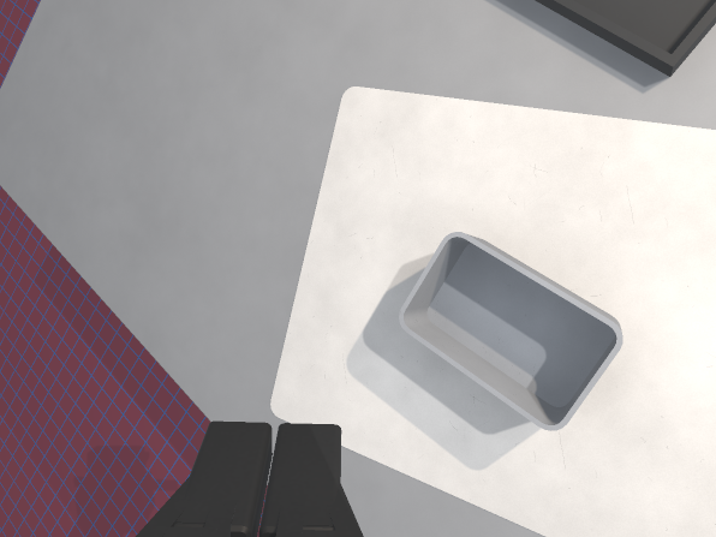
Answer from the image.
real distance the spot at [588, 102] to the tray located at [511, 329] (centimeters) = 15
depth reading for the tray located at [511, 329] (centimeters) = 35
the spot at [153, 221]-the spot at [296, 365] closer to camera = spot at [296, 365]
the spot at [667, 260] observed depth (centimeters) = 32
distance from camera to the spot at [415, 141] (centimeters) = 38
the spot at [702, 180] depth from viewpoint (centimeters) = 31
